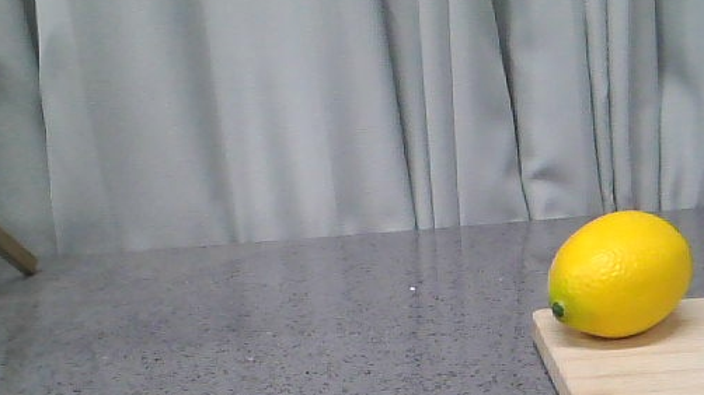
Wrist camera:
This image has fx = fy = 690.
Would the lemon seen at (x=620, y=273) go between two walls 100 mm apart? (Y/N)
Y.

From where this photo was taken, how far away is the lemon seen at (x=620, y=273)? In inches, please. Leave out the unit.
14.0

